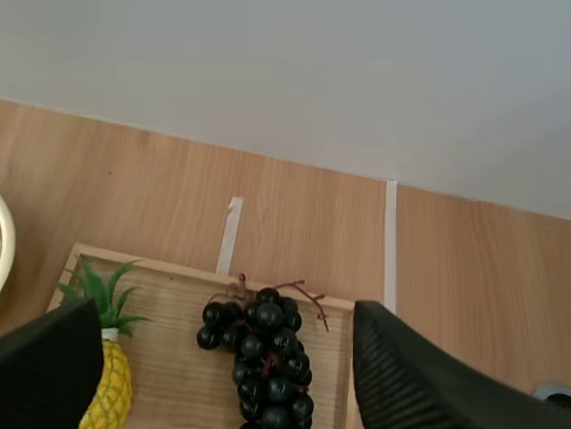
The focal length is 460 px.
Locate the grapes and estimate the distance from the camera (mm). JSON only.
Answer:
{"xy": [266, 372], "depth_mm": 351}

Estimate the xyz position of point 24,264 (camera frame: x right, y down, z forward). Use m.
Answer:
(-0.233, 0.044, 0.401)

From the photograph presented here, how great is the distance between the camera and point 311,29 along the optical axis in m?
0.339

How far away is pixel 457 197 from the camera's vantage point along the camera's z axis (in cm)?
51.7

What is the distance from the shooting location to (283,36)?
1.143 ft

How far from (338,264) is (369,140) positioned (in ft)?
0.418

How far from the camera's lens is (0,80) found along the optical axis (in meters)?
0.444

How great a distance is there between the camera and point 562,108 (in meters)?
0.379

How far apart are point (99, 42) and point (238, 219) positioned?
0.673 feet

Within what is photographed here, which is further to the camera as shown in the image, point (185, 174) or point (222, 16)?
point (185, 174)

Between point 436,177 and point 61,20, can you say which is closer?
point 61,20

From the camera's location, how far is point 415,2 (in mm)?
307

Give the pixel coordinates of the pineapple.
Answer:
(109, 379)

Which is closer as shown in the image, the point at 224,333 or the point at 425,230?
the point at 224,333

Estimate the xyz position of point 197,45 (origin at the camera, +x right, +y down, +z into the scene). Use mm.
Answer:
(-73, -140, 368)

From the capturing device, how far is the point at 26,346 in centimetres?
8.4

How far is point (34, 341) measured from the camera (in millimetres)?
86

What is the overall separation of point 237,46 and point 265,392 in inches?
10.66

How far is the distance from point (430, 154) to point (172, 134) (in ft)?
0.889
